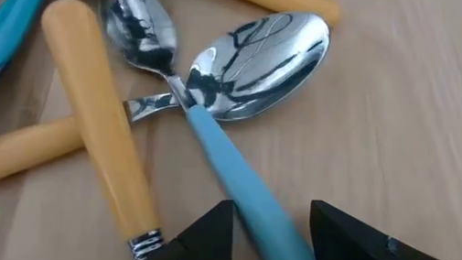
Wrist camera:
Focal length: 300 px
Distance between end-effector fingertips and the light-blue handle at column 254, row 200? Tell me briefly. 0.009m, roughly.
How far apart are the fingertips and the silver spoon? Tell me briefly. Estimated at 0.058m.
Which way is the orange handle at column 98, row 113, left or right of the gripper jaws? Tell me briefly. Left, no doubt.
